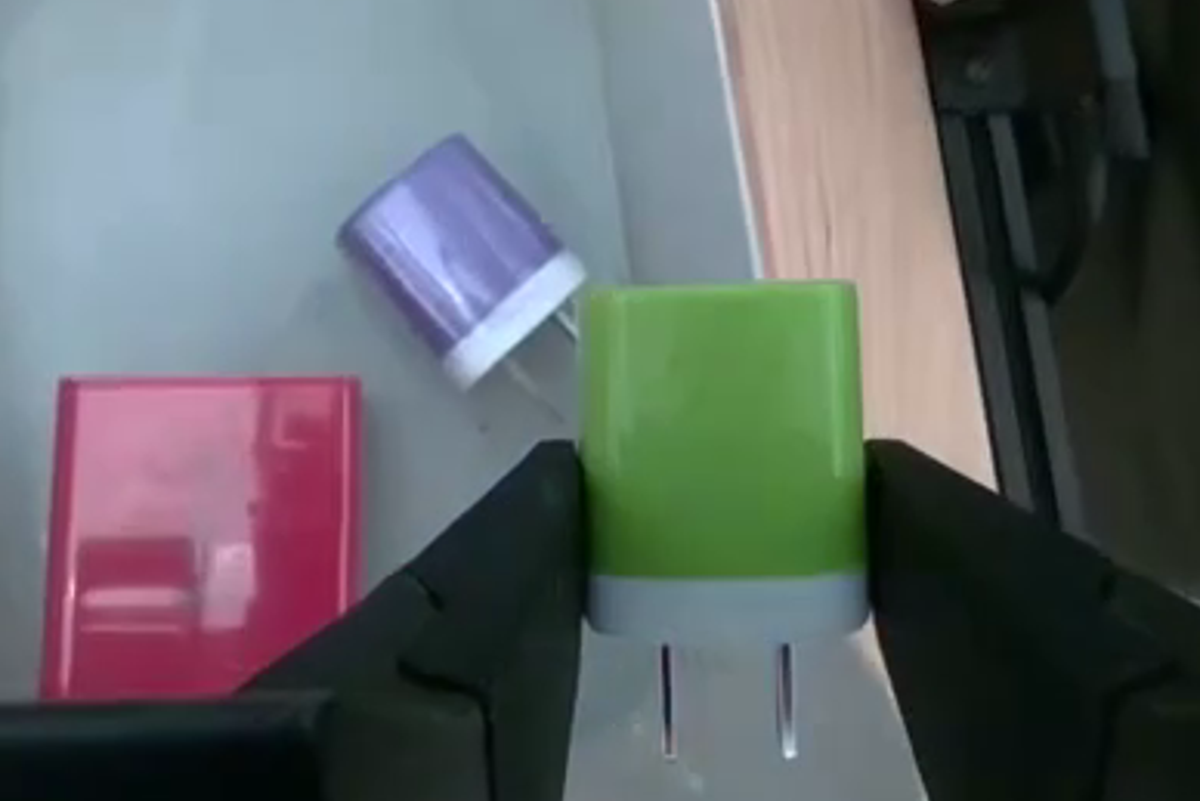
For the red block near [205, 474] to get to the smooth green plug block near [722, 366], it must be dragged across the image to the right.
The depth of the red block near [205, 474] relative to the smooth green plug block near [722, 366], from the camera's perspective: farther.
